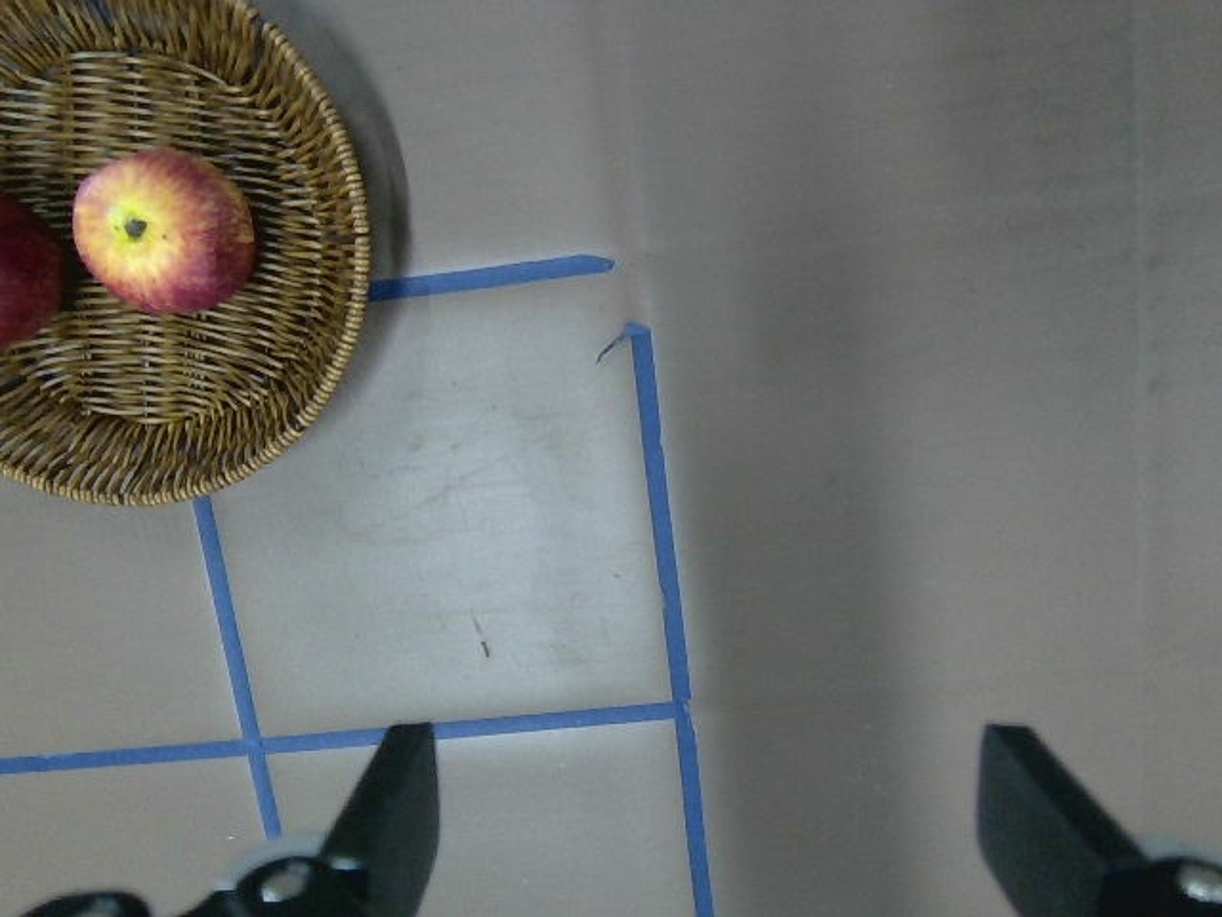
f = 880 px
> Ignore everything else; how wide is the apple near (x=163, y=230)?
around 6.7 cm
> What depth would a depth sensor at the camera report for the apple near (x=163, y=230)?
around 34.7 cm
